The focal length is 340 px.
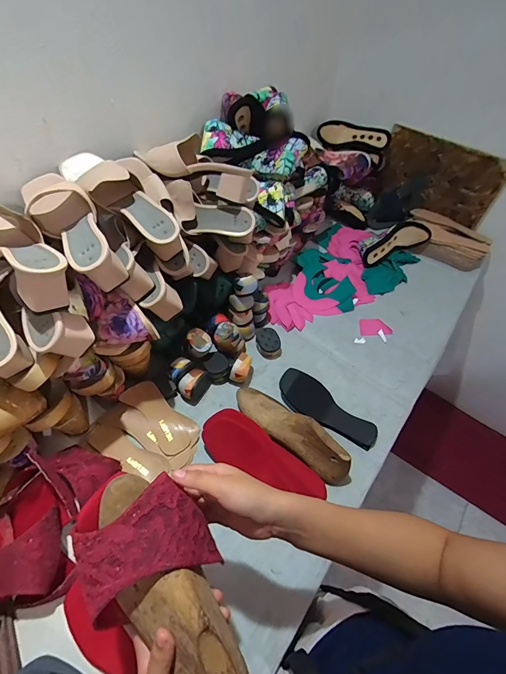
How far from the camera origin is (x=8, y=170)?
0.521m

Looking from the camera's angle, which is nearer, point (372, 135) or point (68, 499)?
point (68, 499)

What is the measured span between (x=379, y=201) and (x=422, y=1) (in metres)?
0.486

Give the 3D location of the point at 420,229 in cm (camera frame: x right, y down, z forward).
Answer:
(50.9, -32.7, 102.0)

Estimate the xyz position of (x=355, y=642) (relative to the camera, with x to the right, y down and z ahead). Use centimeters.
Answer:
(11.3, 33.4, 36.9)

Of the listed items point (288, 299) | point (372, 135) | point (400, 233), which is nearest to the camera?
point (288, 299)

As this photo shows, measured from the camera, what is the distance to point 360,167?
105.2cm

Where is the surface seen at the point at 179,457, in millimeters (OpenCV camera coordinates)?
(-130, 213, 595)

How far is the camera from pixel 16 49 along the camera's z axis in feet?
1.505

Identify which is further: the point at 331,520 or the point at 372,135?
the point at 372,135

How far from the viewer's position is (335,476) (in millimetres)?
567

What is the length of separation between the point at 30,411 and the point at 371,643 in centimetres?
51.4

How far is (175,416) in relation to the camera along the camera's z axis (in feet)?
2.088

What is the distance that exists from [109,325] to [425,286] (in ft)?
2.961

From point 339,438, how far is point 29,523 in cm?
52.6

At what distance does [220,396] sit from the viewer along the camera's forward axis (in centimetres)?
68.9

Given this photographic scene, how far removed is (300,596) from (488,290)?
1137 mm

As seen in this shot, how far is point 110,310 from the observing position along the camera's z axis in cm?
53.4

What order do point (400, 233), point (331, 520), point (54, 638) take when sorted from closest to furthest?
1. point (331, 520)
2. point (54, 638)
3. point (400, 233)

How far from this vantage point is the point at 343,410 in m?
0.679

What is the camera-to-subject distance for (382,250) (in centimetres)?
99.6

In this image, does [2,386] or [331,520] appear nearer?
[331,520]

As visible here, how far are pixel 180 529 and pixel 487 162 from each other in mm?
1281
